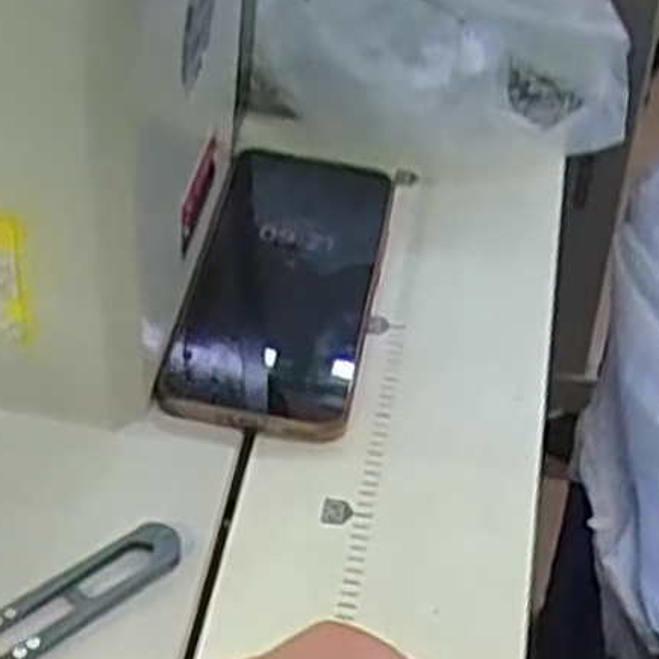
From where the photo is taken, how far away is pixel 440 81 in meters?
0.54

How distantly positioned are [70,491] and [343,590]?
0.11 m

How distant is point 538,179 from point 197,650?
296 millimetres

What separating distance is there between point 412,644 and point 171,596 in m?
0.09

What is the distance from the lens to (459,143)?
0.56 m

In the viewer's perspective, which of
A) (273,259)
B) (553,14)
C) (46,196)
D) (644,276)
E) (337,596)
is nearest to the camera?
(46,196)

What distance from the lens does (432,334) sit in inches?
19.99

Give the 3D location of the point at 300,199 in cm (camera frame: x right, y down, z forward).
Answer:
(-1.4, -6.5, 60.6)

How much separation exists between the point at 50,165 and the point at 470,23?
0.819 feet

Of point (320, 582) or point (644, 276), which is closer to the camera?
point (320, 582)

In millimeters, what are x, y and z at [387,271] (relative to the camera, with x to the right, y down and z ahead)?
(25, -25, 523)

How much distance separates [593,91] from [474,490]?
0.25 metres

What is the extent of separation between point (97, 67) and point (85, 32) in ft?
0.05

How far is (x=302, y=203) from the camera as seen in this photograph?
0.61 meters

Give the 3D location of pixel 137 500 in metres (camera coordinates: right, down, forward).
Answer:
(-0.071, 0.063, 0.441)

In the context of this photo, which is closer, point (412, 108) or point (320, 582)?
point (320, 582)

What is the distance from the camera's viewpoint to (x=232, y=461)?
457mm

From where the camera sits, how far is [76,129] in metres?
0.37

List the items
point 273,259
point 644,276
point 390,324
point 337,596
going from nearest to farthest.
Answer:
point 337,596 < point 390,324 < point 273,259 < point 644,276

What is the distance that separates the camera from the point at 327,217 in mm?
608

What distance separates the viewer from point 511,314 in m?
0.52

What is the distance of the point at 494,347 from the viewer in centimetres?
50.6
